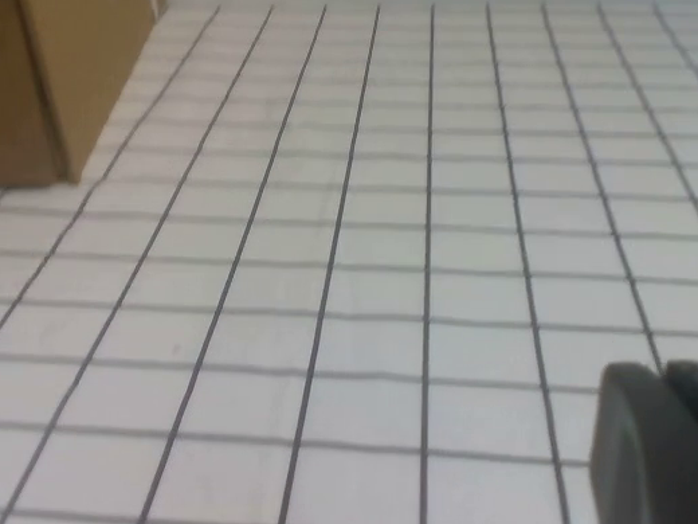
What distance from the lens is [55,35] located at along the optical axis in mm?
436

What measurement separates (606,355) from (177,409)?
177 mm

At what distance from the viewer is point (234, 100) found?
0.56m

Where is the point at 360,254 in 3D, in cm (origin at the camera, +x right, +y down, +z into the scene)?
(0.6, -0.4, 40.5)

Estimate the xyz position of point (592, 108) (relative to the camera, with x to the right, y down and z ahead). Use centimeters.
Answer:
(16.0, -10.2, 53.9)

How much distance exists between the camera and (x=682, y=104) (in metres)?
0.54

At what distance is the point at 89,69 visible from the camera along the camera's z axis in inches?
19.44

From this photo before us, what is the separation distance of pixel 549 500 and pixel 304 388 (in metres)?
0.10

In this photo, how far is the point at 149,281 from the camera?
388mm

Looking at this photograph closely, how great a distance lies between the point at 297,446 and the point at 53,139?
24.2 cm

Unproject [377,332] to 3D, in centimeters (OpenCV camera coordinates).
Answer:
(1.3, 3.1, 35.5)

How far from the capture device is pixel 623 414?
0.10m

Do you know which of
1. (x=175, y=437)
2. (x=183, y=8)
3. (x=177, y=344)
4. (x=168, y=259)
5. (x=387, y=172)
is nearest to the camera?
(x=175, y=437)

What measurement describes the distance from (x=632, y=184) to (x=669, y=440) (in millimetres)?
391

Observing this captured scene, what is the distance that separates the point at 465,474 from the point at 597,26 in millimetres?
490

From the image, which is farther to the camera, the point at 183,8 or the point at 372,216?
the point at 183,8

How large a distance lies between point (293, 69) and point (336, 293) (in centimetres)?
27.7

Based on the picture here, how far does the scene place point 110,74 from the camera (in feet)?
1.78

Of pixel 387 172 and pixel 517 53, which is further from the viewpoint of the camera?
pixel 517 53

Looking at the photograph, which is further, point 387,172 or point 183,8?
point 183,8

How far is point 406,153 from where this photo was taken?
49.2cm

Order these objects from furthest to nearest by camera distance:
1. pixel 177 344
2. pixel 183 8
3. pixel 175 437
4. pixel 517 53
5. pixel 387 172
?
pixel 183 8
pixel 517 53
pixel 387 172
pixel 177 344
pixel 175 437

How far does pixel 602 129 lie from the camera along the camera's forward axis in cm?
51.4
